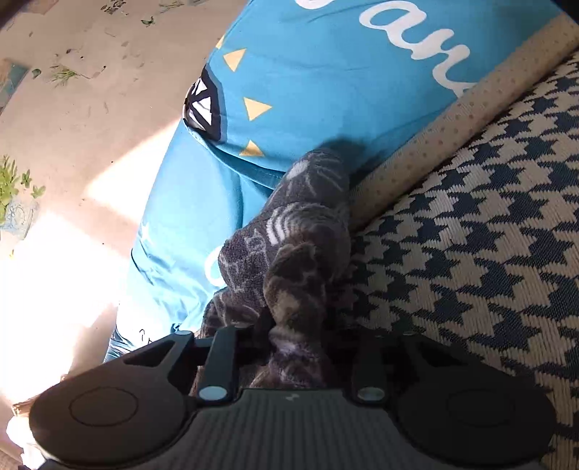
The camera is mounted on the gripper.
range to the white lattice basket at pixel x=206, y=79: No white lattice basket visible
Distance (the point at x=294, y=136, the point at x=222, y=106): 7 cm
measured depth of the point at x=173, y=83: 80 cm
